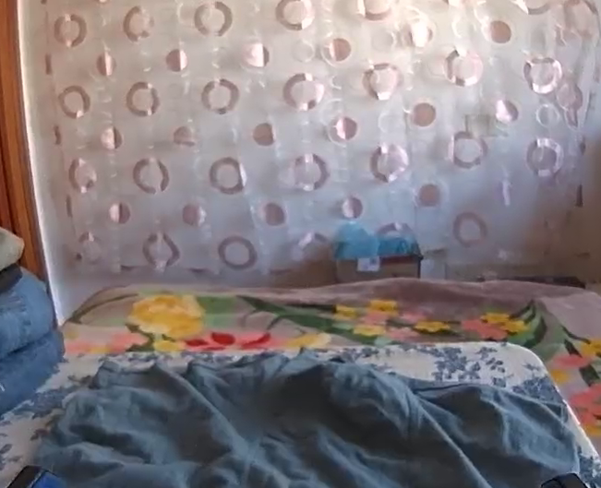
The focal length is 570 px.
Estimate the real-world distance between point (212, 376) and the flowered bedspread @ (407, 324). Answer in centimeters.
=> Measured point to point, point (212, 376) and the flowered bedspread @ (407, 324) are 90.2cm apart.
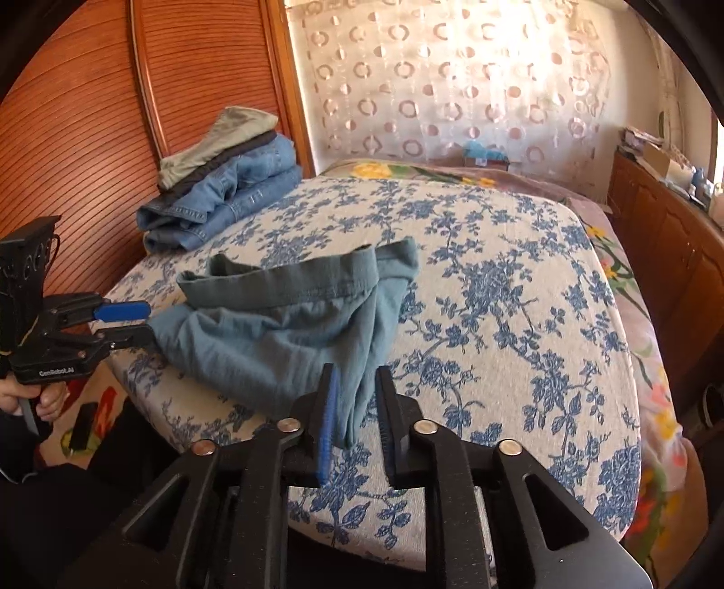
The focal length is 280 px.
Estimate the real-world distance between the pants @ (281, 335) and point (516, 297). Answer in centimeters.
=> Measured point to point, the pants @ (281, 335) and point (516, 297) are 20.0cm apart.
